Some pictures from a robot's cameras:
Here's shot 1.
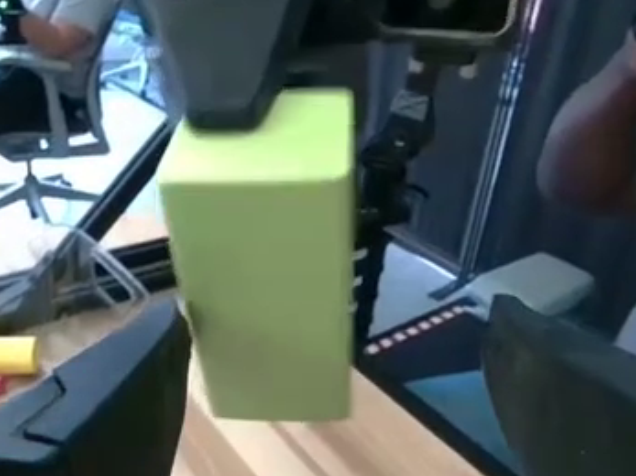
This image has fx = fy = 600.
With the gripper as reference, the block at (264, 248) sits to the left.
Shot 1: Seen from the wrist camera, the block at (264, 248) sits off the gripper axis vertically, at 1.9 centimeters up.
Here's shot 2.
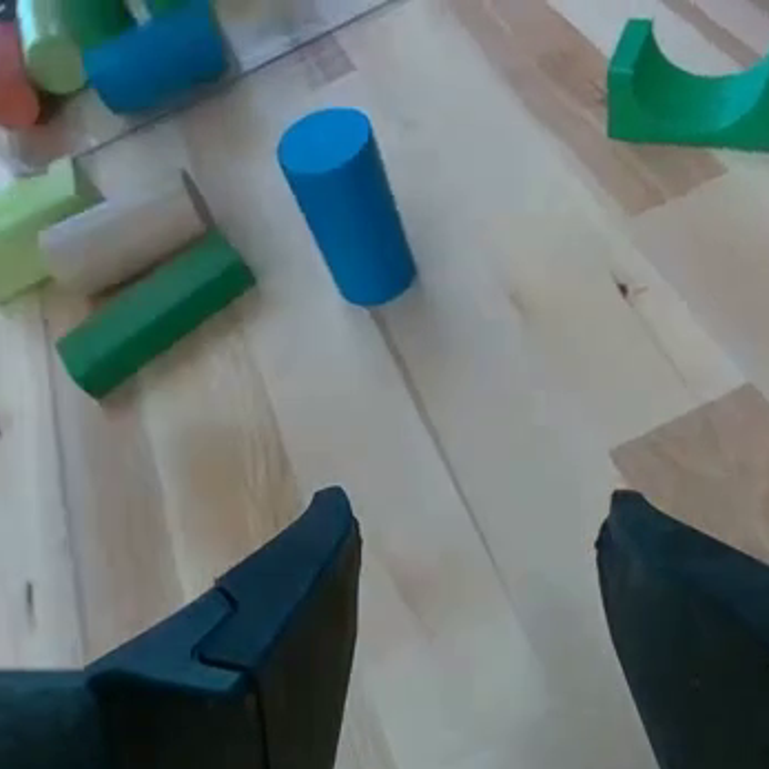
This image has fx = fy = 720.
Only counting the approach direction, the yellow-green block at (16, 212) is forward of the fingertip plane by 19.7 centimeters.
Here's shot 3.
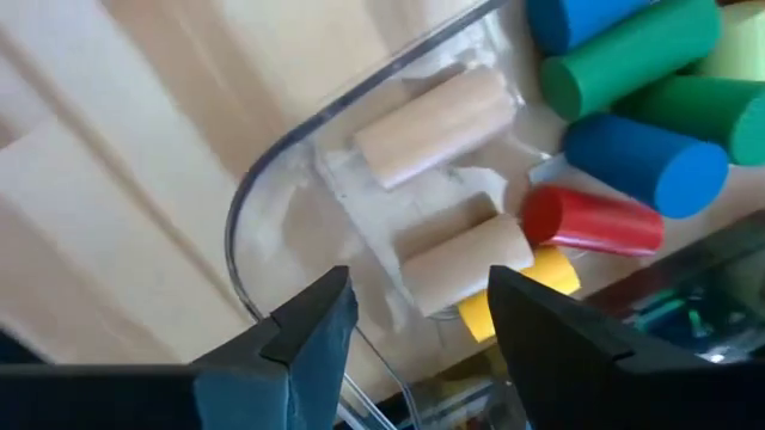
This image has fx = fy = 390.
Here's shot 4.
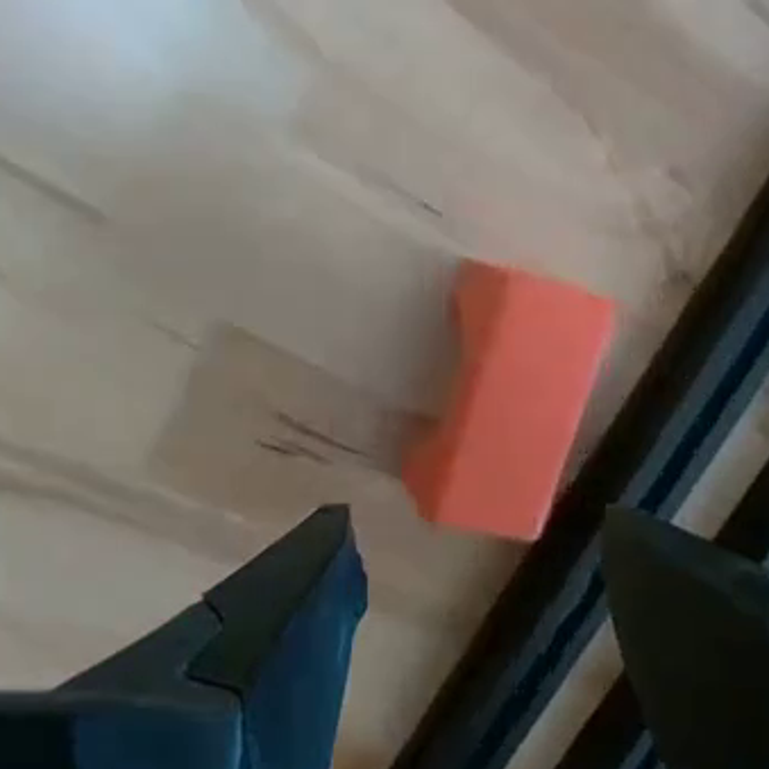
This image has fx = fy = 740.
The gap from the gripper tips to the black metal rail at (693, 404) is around 10.9 centimeters.
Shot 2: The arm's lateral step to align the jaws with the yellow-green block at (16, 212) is 16.8 centimeters left.
